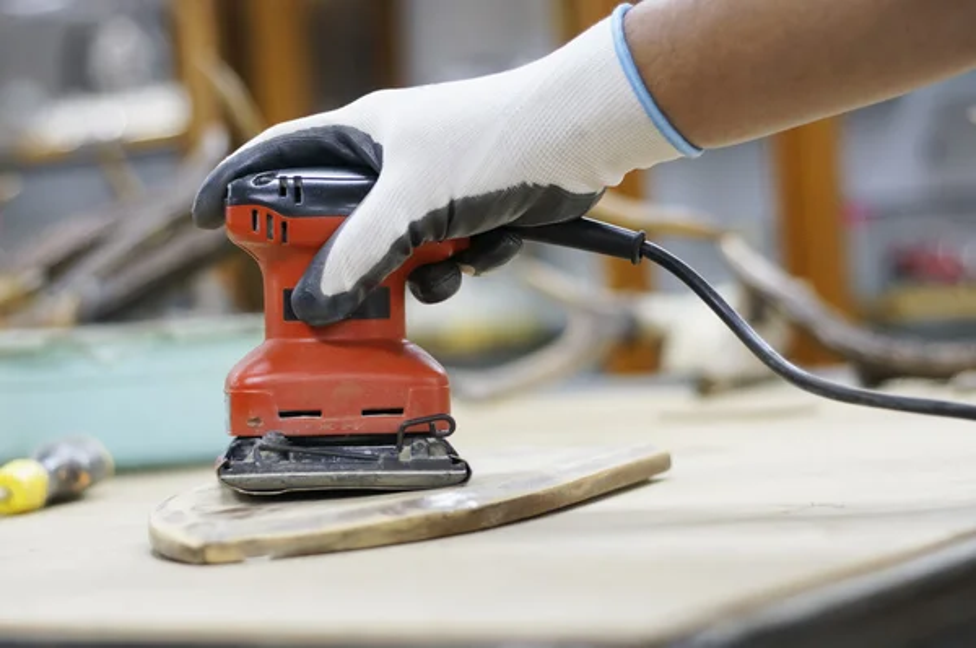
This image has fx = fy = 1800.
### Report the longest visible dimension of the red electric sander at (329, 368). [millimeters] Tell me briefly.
Estimated 145 mm.

